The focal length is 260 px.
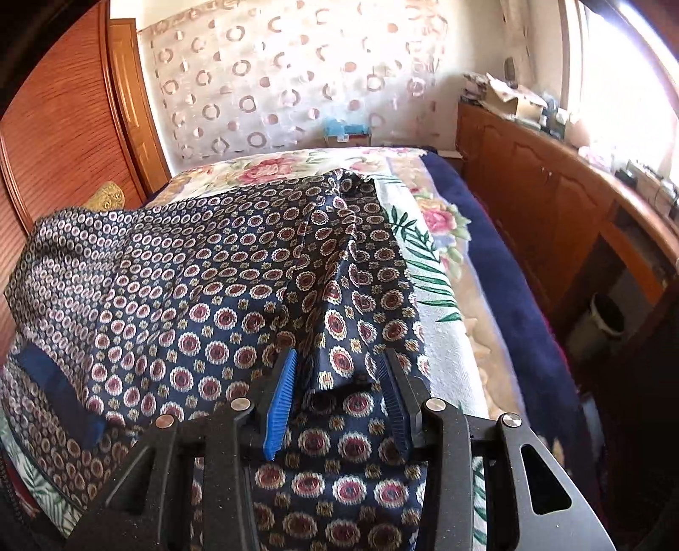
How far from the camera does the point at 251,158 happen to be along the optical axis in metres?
1.263

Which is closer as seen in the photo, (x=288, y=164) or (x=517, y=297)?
(x=517, y=297)

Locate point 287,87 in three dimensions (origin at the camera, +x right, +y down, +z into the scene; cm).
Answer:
(-36.4, -142.5, 144.5)

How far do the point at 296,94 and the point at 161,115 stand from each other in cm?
117.7

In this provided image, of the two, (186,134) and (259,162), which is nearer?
(259,162)

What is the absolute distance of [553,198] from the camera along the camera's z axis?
31.52 inches

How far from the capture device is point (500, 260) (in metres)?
0.605

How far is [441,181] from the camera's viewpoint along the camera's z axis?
0.949 m

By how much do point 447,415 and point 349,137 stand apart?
1816 mm

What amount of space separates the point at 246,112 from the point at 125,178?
42.59 inches

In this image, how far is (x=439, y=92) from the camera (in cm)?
140.4

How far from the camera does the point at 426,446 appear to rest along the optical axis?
2.47 inches

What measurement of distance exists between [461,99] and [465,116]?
0.553 ft

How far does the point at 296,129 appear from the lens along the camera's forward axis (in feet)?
5.535

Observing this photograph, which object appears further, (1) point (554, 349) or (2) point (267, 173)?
(2) point (267, 173)

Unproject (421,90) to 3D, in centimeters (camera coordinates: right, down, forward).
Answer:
(58.8, -140.4, 141.1)

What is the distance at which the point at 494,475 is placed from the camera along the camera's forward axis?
0.173 ft

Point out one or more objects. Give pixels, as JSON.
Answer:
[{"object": "bed", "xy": [449, 321]}]
